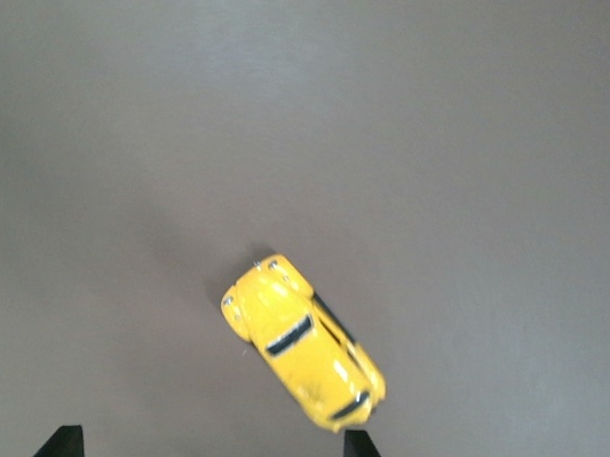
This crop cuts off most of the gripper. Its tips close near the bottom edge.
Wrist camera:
Input: Along the approach direction, how far must the gripper still advance to reach the car seen at (x=301, y=341)?
Output: Around 6.2cm forward.
Input: Based on this wrist cam shot, is the car seen at (x=301, y=341) left of where the TCP is now?
Output: Nope.
Input: In the gripper's own coordinates, how far up or down is the car seen at (x=301, y=341) from its approach axis?
Output: I'd say 2.0cm up.
